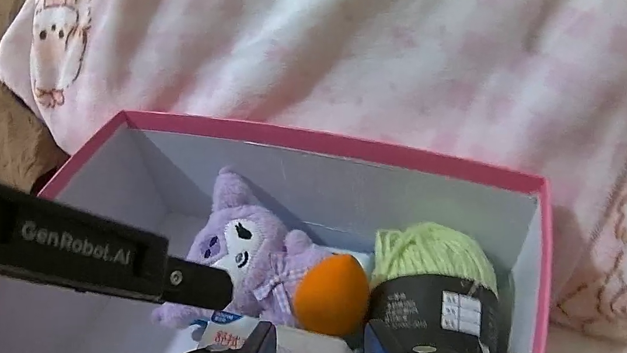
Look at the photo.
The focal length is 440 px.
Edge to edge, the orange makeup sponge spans 4 centimetres.
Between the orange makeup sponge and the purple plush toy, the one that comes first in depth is the orange makeup sponge.
